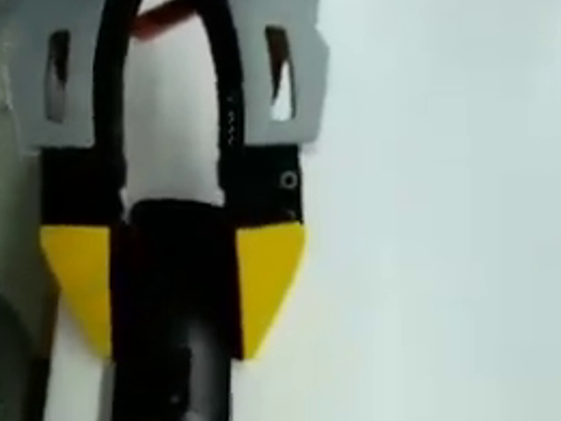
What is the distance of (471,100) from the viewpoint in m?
0.258

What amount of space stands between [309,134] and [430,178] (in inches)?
4.40

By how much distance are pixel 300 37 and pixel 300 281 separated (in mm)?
91

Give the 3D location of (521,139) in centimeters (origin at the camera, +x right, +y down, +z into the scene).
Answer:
(15.0, -4.5, 25.1)

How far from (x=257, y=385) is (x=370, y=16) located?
245 mm

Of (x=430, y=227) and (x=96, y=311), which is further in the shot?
(x=430, y=227)

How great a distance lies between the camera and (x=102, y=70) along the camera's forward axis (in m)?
0.114

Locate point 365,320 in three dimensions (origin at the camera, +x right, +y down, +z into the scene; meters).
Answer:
(0.034, 0.041, 0.169)

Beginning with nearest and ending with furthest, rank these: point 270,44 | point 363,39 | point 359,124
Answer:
point 270,44 < point 359,124 < point 363,39

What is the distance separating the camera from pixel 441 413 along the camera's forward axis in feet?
0.510

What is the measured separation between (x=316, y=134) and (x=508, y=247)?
134 millimetres

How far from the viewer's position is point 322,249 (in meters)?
0.182

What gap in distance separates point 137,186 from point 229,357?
0.083 meters

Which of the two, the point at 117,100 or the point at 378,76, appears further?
the point at 378,76

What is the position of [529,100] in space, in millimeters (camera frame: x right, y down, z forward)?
(177, -77, 278)

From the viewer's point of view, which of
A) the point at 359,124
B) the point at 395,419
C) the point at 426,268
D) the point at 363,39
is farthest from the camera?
the point at 363,39

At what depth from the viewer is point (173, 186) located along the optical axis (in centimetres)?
18.4

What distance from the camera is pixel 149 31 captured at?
0.147 metres

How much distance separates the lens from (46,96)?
0.351 ft

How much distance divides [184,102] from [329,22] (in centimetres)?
12.0

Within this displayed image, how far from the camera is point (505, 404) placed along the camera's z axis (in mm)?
162

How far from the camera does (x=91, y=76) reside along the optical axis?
108 mm

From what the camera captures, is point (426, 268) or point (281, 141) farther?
point (426, 268)
